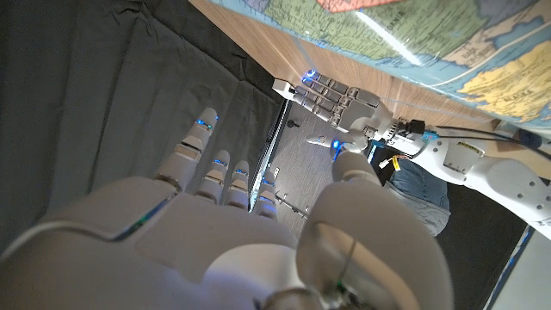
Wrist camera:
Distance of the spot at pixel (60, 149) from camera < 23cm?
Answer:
Nope
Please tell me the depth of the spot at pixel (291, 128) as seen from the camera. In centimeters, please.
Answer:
About 213.2cm from the camera.
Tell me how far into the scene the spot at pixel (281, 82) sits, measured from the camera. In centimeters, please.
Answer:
I'd say 84.2cm.
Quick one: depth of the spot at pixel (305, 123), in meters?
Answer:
It's roughly 2.037m from the lens.
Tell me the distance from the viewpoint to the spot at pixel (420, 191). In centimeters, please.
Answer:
About 107.8cm from the camera.
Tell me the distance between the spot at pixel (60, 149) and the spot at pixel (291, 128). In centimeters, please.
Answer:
About 183.1cm.
